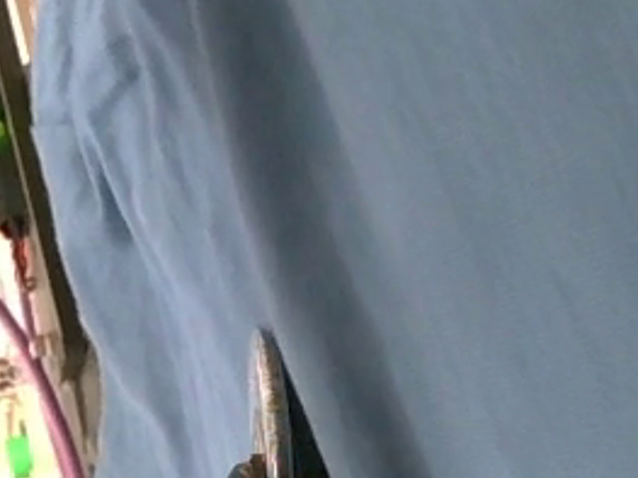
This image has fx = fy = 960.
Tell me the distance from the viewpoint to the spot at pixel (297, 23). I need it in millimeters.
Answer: The camera is 119 millimeters from the spot at pixel (297, 23).
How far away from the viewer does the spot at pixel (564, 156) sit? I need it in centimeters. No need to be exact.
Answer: Approximately 8 centimeters.
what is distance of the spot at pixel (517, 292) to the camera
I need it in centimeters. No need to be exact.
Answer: Looks like 8 centimeters.
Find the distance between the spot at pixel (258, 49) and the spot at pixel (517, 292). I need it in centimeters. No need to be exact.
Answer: I'd say 6 centimeters.
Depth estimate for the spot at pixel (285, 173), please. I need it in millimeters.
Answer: About 129 millimeters from the camera.
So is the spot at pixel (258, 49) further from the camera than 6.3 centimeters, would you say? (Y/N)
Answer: Y
